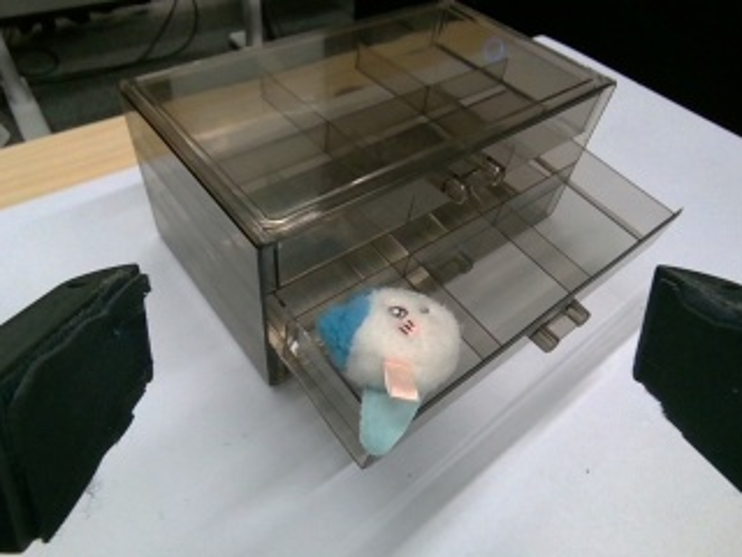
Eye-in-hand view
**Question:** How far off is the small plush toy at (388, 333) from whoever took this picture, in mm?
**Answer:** 189 mm

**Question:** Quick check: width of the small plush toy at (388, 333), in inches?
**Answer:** 1.8 in

